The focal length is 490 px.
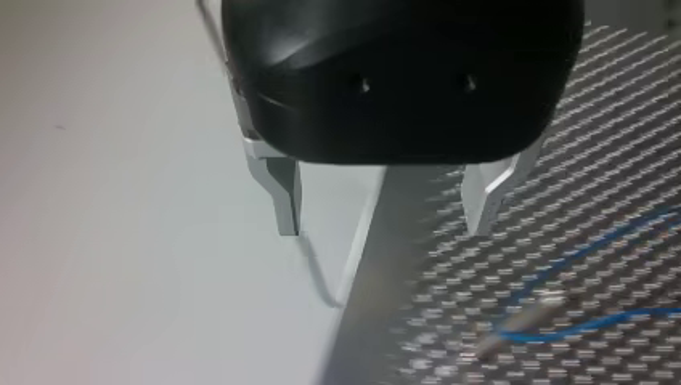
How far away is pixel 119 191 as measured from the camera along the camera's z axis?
441 mm

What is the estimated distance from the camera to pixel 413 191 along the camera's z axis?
440 mm

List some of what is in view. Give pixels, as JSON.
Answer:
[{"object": "blurred post", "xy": [521, 316]}]

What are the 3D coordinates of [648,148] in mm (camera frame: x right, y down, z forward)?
(284, -56, 461)

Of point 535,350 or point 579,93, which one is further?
point 579,93

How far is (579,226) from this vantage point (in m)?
0.426

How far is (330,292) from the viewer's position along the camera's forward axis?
0.401m

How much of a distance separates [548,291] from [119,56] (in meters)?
0.473

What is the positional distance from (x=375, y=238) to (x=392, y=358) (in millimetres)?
100

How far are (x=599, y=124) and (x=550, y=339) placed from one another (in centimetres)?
22.0

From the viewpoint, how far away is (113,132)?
46.9 centimetres

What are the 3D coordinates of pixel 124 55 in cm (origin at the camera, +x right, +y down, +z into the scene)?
(-23.0, -15.9, 51.0)

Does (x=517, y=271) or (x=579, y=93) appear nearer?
(x=517, y=271)

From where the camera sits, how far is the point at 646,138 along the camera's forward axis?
0.465 meters

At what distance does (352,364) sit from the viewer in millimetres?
376

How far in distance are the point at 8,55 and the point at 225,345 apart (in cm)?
39.2

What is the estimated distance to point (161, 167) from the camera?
452 mm
